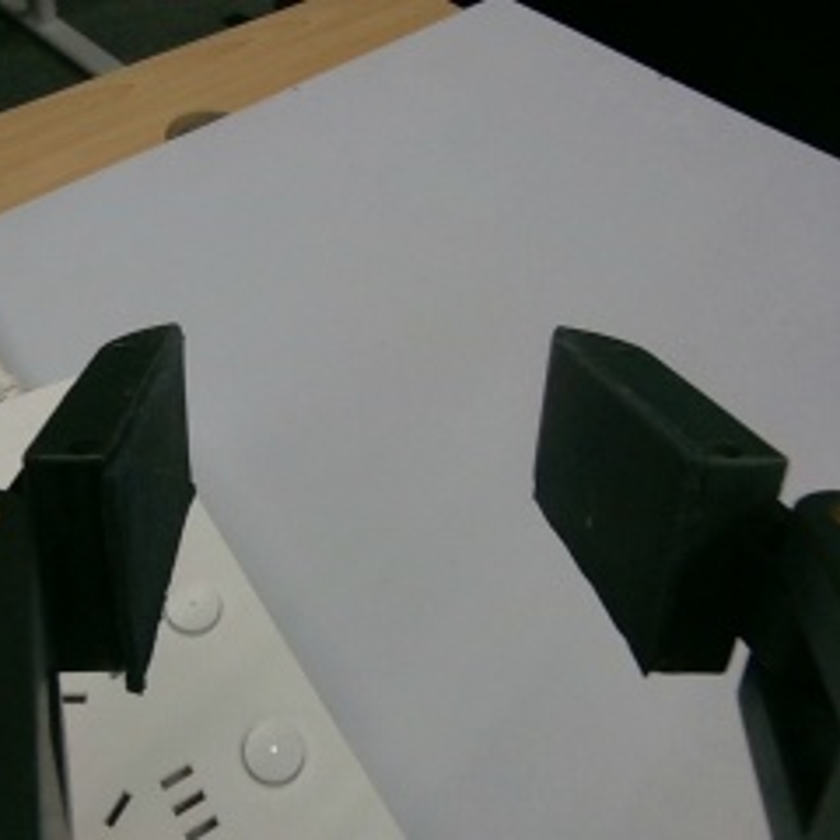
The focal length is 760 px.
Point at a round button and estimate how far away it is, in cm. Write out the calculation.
Pixel: (271, 743)
Endpoints: (252, 730), (297, 775)
Size in the image = sqrt((297 - 252)^2 + (775 - 730)^2) = 64 px
Actual size: about 1.4 cm
Distance = focal length * actual size / size in the image = 760 * 1.4 / 64 = 16.6 cm
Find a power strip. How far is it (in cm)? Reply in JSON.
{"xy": [211, 761], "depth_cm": 17.5}
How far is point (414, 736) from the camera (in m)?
0.217
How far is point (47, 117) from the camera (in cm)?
40.7
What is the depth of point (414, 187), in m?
0.380
